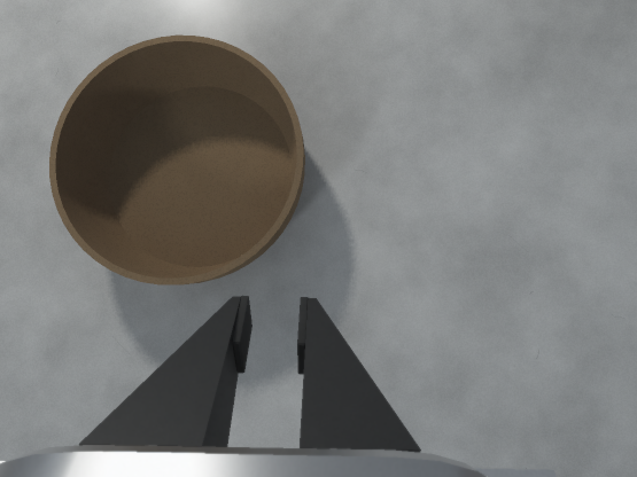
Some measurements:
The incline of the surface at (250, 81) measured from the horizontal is 79°.
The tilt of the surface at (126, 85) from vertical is 8°.
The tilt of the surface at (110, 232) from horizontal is 74°.
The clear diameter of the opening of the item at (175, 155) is 0.118 metres.
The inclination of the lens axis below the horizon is 84°.
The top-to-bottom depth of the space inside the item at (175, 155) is 0.038 metres.
